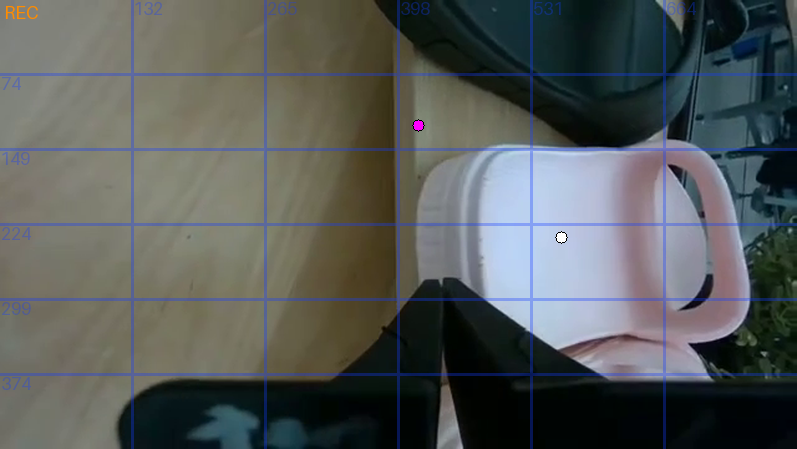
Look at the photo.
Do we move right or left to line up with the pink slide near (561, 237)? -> Pretty sure it's right.
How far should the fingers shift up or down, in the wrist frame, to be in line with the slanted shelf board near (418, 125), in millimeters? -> Target offset 38 mm up.
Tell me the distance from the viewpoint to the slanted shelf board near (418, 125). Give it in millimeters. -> 149 mm from the camera.
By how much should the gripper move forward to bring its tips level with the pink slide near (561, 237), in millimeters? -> Something like 59 mm.
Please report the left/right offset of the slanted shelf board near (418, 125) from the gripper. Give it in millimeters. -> Just about 4 mm left.
